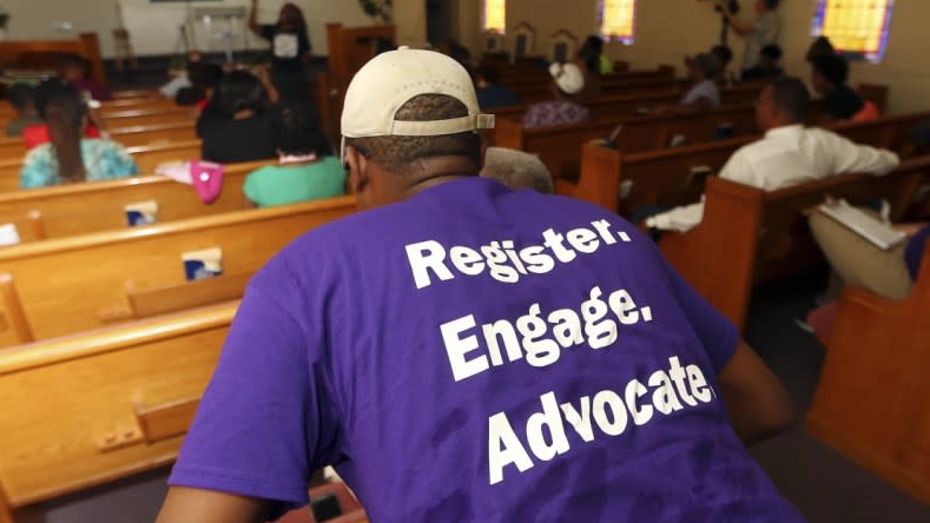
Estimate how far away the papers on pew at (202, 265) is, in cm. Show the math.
Edges: (181, 263), (222, 263)
Real span ≈ 14.5 cm
Span in pixels = 222 - 181 = 41 px
Focal length ≈ 650 px
Depth = focal length · real span / span in pixels = 650 · 14.5 / 41 = 229.9 cm
